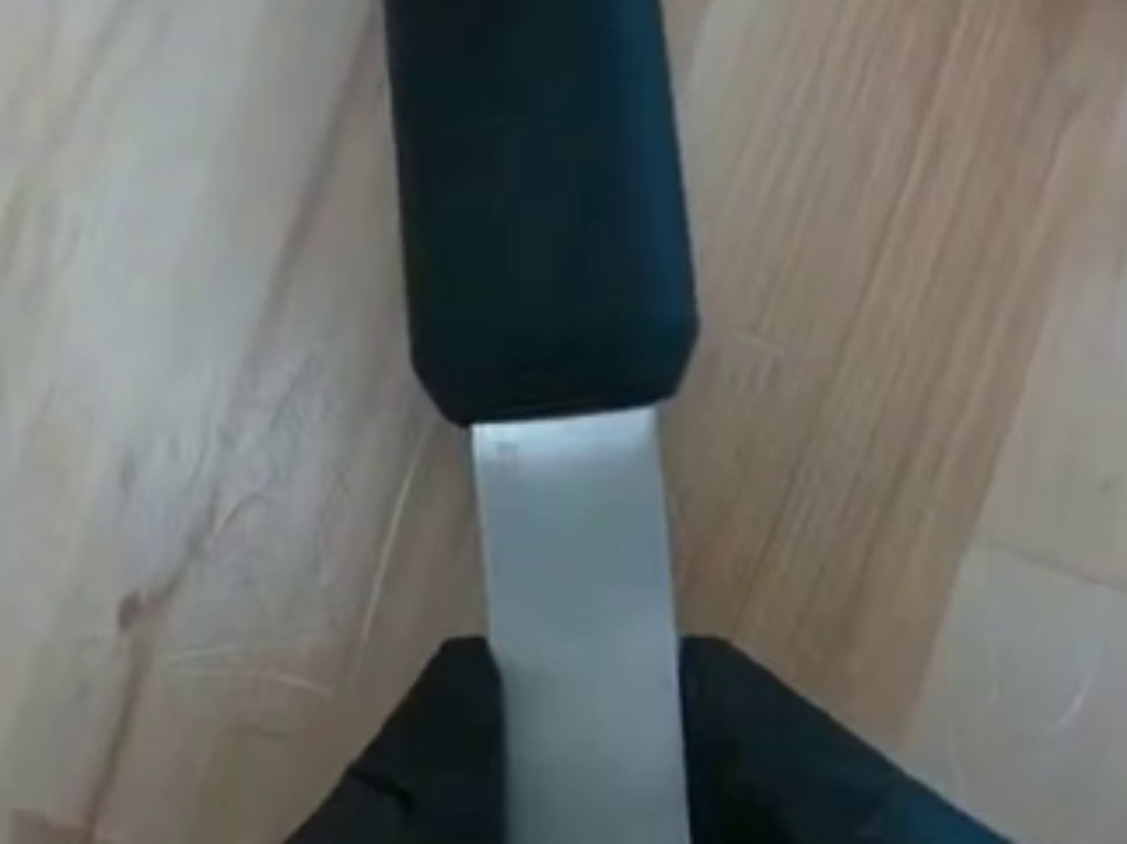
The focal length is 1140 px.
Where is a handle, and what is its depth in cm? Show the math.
Position in the image: (544, 204)
Opposite edges: (398, 142), (673, 120)
Span in the image = √((673 - 398)² + (142 - 120)²) = 276 px
True span ≈ 2.5 cm
Depth = focal length × true span / span in the image = 1140 × 2.5 / 276 = 10.3 cm
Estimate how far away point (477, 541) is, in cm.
11.4
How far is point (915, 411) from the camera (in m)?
0.11
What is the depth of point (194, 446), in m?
0.11
